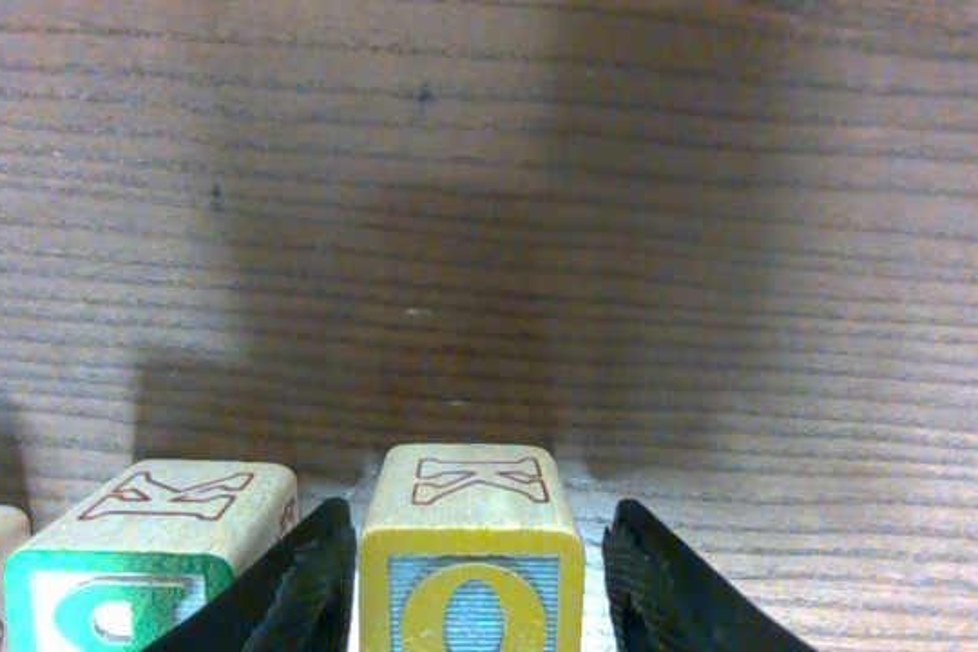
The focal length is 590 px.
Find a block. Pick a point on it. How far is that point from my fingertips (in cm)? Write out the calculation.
Where the fingertips would meet: pixel (469, 535), depth ≈ 9.5 cm
Block: pixel (473, 546), depth ≈ 7.6 cm
Forward = object depth − fingertip depth = 7.6 − 9.5 = -1.9 cm
Right of the fingertips ≈ 0.1 cm
Down from the fingertips ≈ -0.5 cm
Total distance = √(forward² + right² + down²) = √((-1.9)² + 0.1² + (-0.5)²) = 2.0 cm
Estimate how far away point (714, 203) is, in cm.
9.7
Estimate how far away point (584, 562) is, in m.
0.08
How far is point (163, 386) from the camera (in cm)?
10.1
